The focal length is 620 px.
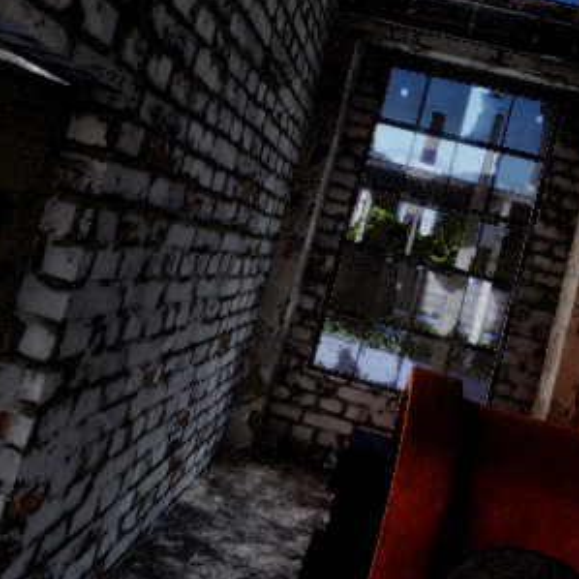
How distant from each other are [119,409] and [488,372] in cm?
2536

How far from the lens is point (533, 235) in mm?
9247

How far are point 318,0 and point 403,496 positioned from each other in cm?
576

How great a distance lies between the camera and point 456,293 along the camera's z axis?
17.9 m

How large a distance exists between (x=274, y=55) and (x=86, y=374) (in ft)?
12.2

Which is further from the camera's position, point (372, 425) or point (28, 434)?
point (372, 425)

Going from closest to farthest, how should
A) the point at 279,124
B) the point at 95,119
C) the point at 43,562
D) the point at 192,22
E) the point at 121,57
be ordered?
the point at 121,57, the point at 95,119, the point at 192,22, the point at 43,562, the point at 279,124

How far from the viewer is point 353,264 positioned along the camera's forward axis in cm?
3207

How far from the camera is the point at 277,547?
7331 mm

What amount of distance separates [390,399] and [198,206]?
18.0ft

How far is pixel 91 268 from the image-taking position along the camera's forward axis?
396 cm

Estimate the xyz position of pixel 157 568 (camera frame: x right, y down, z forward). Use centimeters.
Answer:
(-119, 257, 642)

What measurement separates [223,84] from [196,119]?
1.78 ft

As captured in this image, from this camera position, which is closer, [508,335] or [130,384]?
[130,384]

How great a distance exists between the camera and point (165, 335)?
5.63m

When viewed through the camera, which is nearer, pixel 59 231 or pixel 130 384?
pixel 59 231

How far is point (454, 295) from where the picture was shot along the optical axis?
17.9 metres

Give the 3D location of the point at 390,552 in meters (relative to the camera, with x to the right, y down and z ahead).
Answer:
(0.83, 2.06, 5.20)

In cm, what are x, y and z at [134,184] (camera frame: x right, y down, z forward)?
(-100, -71, 414)

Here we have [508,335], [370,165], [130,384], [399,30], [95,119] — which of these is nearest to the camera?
[95,119]

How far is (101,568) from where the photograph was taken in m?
5.85

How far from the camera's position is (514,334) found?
938 centimetres

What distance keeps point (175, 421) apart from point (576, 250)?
20.1 feet
